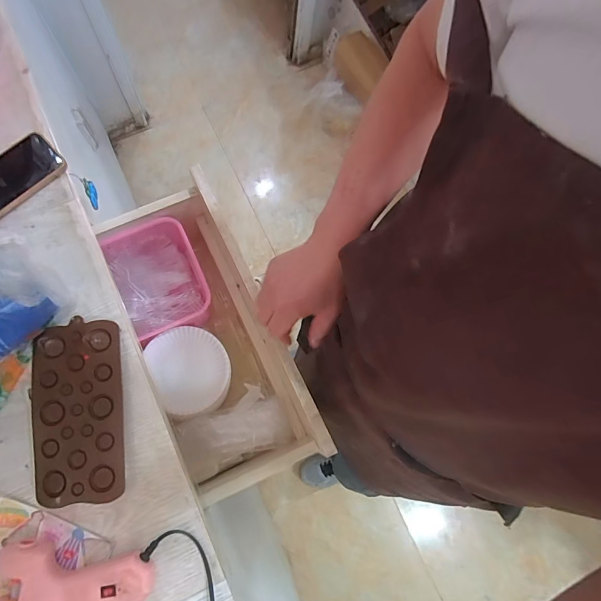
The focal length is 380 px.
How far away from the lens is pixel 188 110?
5.498 ft

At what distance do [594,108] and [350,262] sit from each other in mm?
183

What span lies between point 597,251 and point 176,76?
6.097 ft

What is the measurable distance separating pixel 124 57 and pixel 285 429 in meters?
1.609

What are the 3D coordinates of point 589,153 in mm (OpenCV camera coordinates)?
(122, -63, 184)

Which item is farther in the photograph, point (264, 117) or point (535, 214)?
point (264, 117)

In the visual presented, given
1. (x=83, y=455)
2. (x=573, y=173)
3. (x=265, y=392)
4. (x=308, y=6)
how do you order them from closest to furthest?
(x=573, y=173) < (x=83, y=455) < (x=265, y=392) < (x=308, y=6)

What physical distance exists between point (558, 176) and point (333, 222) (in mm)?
225

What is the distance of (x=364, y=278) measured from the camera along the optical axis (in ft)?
1.034

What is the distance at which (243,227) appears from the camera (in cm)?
151.8

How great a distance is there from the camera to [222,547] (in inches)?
46.55

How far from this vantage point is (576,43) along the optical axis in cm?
18.7

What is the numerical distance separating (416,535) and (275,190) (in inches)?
53.47

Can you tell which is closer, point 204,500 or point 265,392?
point 204,500

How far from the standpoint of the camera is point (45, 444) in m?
0.392

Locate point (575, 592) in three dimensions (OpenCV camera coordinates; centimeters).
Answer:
(20.4, 22.2, 30.0)

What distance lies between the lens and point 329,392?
1.578 feet

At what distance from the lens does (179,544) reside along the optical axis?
0.395 metres

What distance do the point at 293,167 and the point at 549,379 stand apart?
4.731ft

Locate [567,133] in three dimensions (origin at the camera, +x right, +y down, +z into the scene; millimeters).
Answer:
(118, -74, 191)

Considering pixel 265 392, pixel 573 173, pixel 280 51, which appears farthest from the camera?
pixel 280 51

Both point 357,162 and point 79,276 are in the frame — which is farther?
point 79,276

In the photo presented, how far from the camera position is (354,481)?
2.587 ft
